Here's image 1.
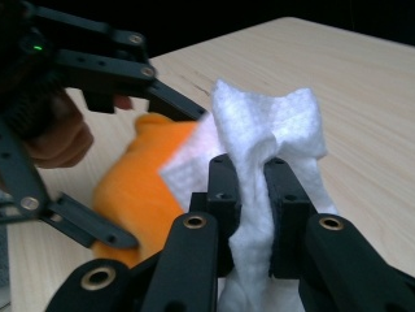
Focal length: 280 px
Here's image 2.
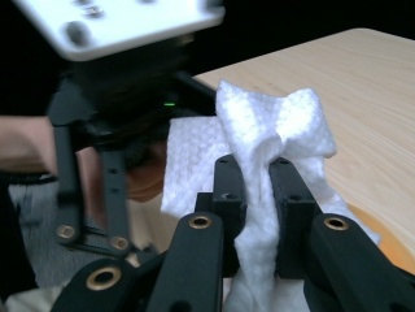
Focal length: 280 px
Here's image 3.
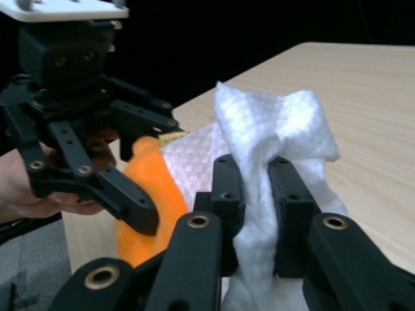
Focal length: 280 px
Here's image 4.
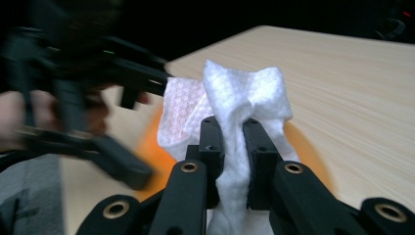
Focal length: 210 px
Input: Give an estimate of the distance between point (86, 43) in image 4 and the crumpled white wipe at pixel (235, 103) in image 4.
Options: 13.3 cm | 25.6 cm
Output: 13.3 cm
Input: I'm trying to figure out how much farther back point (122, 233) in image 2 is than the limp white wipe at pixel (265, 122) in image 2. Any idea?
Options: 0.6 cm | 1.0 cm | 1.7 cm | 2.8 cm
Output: 2.8 cm
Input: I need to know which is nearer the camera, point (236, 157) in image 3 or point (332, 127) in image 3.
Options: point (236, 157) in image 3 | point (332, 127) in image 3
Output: point (236, 157) in image 3
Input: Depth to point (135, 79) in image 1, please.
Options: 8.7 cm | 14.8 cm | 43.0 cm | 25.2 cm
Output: 14.8 cm
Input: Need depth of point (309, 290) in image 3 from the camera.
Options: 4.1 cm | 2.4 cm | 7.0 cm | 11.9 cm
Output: 7.0 cm
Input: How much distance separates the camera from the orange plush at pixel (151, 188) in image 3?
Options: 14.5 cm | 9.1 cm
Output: 14.5 cm
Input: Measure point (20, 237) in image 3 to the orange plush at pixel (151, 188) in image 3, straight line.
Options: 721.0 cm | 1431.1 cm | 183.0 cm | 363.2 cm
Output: 183.0 cm
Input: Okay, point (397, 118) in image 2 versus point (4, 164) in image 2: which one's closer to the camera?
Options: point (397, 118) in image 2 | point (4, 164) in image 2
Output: point (4, 164) in image 2
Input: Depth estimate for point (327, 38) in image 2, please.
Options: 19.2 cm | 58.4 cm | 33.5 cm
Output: 58.4 cm
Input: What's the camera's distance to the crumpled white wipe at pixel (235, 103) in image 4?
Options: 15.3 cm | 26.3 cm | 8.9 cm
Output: 8.9 cm
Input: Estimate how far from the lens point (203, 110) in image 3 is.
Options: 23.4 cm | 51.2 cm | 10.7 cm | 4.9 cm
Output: 51.2 cm
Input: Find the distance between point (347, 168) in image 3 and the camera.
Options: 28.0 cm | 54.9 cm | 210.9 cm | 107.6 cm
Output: 28.0 cm
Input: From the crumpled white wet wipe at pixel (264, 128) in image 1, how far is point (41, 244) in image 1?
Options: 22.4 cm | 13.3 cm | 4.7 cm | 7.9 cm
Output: 22.4 cm
